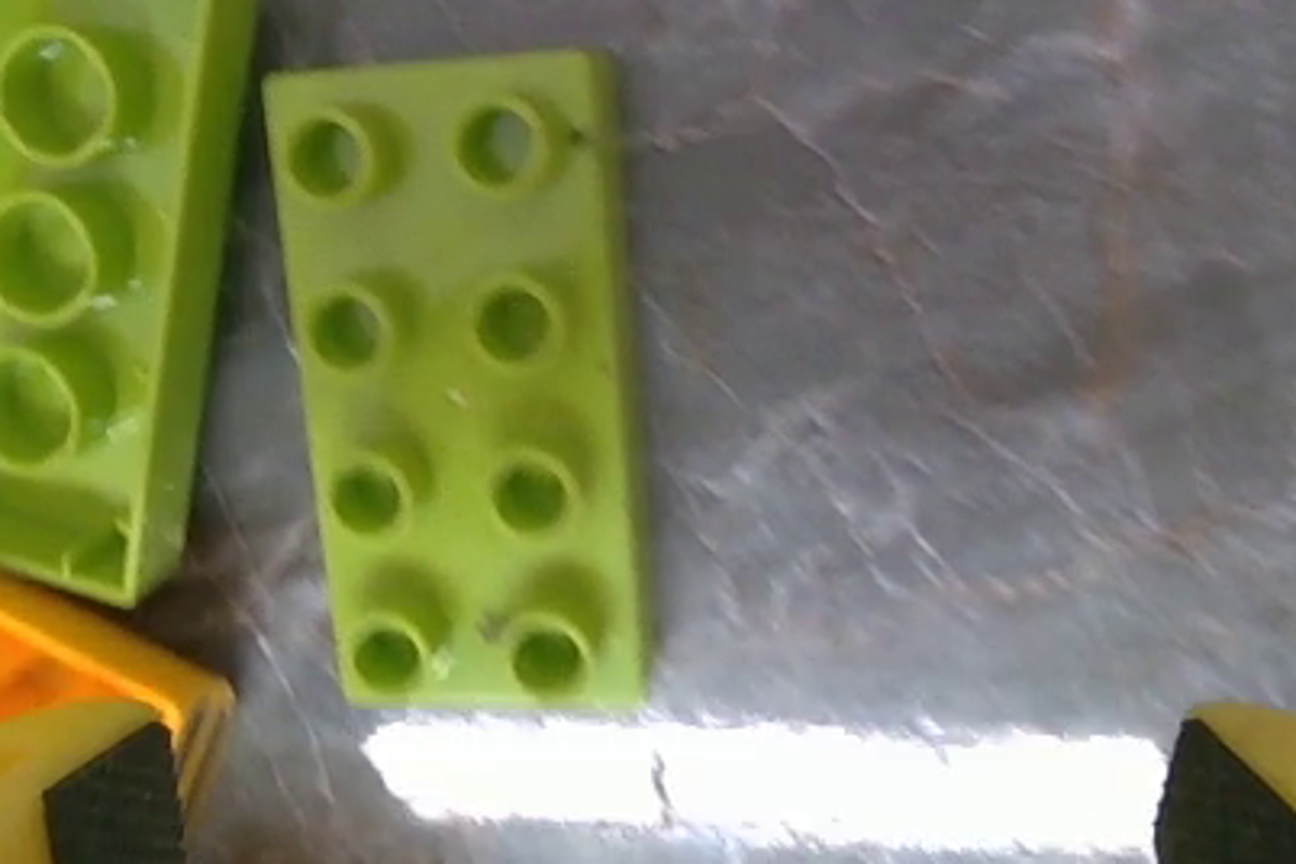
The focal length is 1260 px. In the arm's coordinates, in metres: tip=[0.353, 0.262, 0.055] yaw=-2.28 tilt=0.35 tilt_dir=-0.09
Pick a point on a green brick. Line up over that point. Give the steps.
Green brick: at (66, 62)
Where the gripper would land: (741, 572)
Offset right in the image ≈ -0.064 m
Offset up in the image ≈ 0.052 m
Image right, in the arm's axes = (cos(yaw), sin(yaw)) = (cos(-2.28), sin(-2.28)) = (-0.651, -0.759)
Image up, in the arm's axes = (-sin(yaw), cos(yaw)) = (0.759, -0.651)
Move = offset right * image right + offset up * image up = -0.064 * (-0.651, -0.759) + 0.052 * (0.759, -0.651) = (0.081, 0.015) m
Target = tip + move = (0.353, 0.262) + (0.081, 0.015) = (0.434, 0.277) m
Distance to move = sqrt(0.081^2 + 0.015^2) = 0.082 m
Lined up already (within 0.02 m)? 0.082 >= 0.02, so no
